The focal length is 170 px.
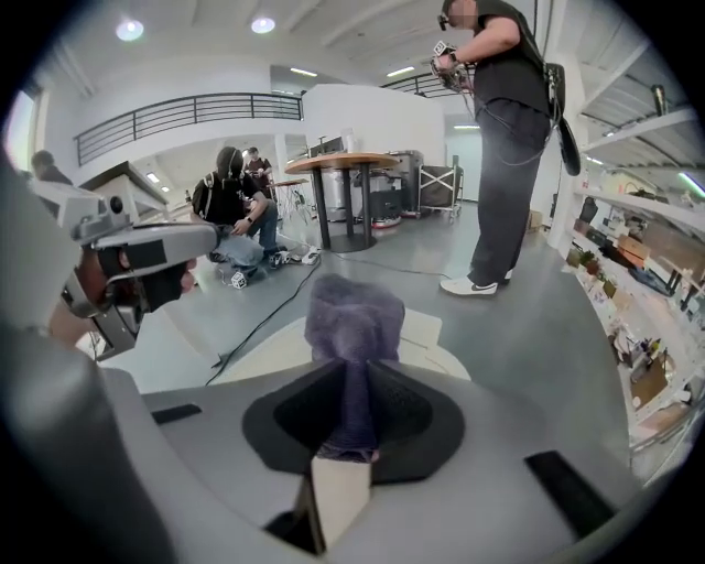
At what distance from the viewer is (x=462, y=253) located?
1244 mm

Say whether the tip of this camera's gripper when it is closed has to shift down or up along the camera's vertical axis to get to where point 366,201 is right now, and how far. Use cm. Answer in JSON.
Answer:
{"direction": "up", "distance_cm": 70.1}

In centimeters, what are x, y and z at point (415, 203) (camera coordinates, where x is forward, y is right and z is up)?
(231.0, 94.7, 112.3)

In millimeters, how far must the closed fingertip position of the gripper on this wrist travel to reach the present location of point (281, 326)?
713

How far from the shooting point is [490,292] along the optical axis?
2.350 feet

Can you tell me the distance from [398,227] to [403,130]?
7.088 feet

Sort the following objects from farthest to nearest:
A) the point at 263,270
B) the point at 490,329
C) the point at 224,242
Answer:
the point at 263,270 → the point at 224,242 → the point at 490,329

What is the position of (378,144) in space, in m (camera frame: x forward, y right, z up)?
(2.846, 0.510, 2.707)

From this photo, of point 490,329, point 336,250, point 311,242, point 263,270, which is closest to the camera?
point 490,329

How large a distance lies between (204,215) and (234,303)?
2.543 feet

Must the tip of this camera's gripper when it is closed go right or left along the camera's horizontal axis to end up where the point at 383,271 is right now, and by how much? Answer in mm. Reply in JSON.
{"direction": "right", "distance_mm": 211}

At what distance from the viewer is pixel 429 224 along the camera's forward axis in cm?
211.9

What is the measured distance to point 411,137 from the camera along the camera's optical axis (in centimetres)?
240.2

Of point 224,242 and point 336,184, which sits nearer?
point 224,242

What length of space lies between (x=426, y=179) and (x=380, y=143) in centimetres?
161.6

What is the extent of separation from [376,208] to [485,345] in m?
1.77

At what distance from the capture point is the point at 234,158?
88.0 centimetres

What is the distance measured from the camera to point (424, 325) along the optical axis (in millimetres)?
176

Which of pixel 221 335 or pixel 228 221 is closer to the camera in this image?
pixel 221 335

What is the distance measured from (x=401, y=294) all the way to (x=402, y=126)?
3335mm

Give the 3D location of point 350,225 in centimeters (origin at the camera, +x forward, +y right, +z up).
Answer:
(179.8, -2.9, 57.8)

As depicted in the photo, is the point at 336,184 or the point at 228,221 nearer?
the point at 228,221

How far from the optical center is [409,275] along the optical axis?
3.352 feet

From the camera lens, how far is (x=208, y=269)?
1.41m

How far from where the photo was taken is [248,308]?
0.84 meters

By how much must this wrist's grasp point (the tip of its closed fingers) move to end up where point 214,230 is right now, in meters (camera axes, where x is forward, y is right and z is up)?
(0.008, -0.111, 0.092)

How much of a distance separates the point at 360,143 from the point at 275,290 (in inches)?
145.94
